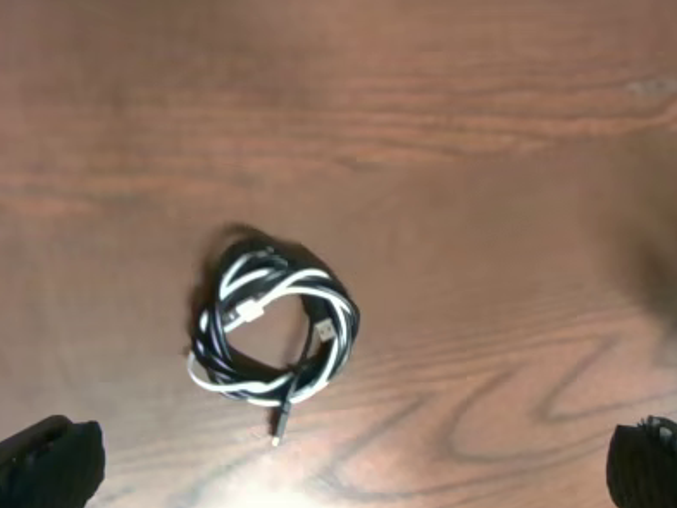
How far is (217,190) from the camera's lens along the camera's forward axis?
398mm

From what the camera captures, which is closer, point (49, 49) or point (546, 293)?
point (49, 49)

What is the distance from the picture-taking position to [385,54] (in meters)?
0.445

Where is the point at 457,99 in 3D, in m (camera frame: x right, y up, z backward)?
(0.100, 0.130, -0.464)

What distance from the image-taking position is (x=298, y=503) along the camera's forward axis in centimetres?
40.0

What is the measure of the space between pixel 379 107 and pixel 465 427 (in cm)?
26.5

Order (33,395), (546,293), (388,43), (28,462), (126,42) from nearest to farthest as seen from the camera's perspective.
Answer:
(28,462)
(33,395)
(126,42)
(388,43)
(546,293)

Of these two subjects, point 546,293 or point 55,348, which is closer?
point 55,348

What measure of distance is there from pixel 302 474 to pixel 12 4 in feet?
1.213

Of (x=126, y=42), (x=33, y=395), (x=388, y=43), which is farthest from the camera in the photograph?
(x=388, y=43)

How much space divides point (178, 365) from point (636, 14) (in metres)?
0.531

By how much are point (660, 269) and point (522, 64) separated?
23.6 cm

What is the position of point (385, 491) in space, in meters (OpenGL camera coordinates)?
(0.036, -0.179, -0.421)

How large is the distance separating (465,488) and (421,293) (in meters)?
0.160

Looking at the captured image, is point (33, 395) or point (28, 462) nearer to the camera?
point (28, 462)

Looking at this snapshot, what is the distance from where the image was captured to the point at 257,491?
392 millimetres

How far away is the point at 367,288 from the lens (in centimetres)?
42.8

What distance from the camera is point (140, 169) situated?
382 mm

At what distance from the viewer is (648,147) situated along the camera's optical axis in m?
0.528

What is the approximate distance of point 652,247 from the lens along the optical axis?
1.709 feet

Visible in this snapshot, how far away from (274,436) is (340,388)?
58 millimetres

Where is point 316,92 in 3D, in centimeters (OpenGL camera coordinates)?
(-1.6, 12.3, -42.5)

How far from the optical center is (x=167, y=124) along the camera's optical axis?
1.279 ft
